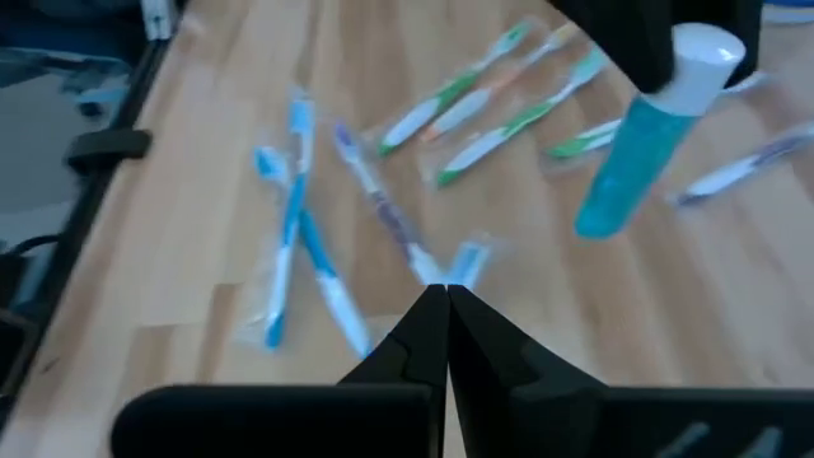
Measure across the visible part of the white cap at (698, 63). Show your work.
Real size: about 2.9 cm
Edges: (676, 113), (715, 26)
Size in the image = sqrt((715 - 676)^2 + (113 - 26)^2) = 95 px
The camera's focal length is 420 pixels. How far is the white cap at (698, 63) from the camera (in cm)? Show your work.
Distance from the camera = focal length * real size / size in the image = 420 * 2.9 / 95 = 12.8 cm
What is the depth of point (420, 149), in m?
0.315
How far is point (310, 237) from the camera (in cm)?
26.8
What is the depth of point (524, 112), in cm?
32.7
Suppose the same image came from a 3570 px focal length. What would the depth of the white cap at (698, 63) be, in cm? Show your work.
Distance from the camera = focal length * real size / size in the image = 3570 * 2.9 / 95 = 109.0 cm
